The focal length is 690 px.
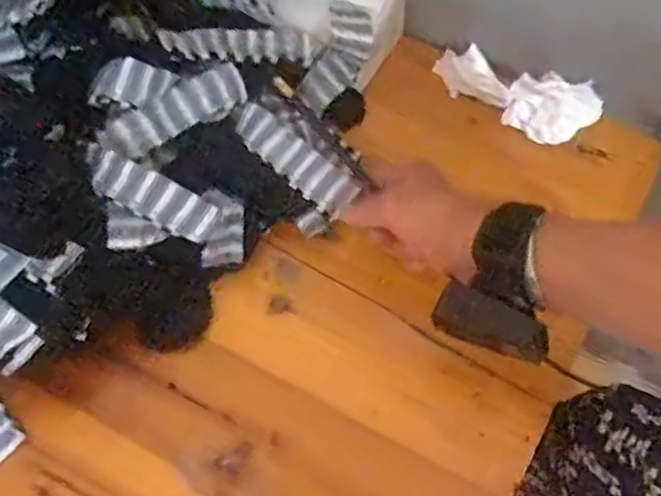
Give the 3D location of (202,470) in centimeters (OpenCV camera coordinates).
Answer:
(-9.0, 15.6, 48.5)

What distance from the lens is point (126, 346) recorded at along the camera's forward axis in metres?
0.52

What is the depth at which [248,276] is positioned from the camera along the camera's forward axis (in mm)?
552

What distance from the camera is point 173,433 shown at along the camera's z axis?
0.50m

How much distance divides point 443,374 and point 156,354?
0.705ft

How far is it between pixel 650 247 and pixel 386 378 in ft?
0.71

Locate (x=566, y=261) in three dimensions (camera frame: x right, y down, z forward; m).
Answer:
(0.138, 0.008, 0.401)

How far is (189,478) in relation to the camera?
1.583 ft

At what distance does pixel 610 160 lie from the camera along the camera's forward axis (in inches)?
23.26

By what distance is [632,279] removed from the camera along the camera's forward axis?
0.38 meters

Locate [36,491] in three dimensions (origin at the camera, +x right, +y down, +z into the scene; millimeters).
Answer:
(-202, 167, 479)

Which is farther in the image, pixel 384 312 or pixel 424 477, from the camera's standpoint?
pixel 384 312

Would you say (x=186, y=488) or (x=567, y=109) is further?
(x=567, y=109)

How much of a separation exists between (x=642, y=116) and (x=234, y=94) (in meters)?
0.35

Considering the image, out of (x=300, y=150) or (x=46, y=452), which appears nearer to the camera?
(x=46, y=452)

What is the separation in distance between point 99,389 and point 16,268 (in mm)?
109

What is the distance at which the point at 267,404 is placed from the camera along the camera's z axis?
50.6 centimetres

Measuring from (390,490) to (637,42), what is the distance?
1.317 feet

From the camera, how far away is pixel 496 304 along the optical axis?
42.3 centimetres

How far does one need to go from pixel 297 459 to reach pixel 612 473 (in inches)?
9.09

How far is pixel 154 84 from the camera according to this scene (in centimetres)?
51.8
